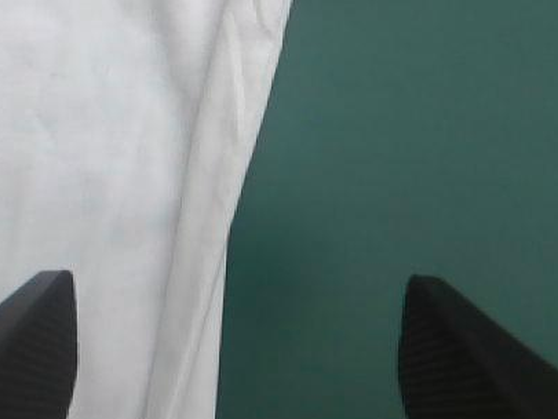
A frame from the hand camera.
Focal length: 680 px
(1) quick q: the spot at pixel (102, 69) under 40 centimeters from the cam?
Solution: Yes
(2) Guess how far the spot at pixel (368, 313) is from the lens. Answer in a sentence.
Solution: Relative to the camera, the spot at pixel (368, 313) sits at a depth of 26.6 centimeters.
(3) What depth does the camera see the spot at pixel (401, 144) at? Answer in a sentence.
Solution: The spot at pixel (401, 144) has a depth from the camera of 26.9 centimeters.
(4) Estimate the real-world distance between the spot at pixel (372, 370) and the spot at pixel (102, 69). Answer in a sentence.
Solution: A string stretched from the spot at pixel (372, 370) to the spot at pixel (102, 69) would measure 15.3 centimeters.
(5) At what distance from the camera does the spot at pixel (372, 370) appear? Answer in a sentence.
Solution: In camera coordinates, the spot at pixel (372, 370) has a depth of 26.5 centimeters.
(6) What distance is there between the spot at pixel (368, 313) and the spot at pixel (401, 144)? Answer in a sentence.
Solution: The Euclidean distance from the spot at pixel (368, 313) to the spot at pixel (401, 144) measures 6.6 centimeters.
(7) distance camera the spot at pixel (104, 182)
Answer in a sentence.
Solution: From where the picture was taken, the spot at pixel (104, 182) is about 25.4 centimeters away.
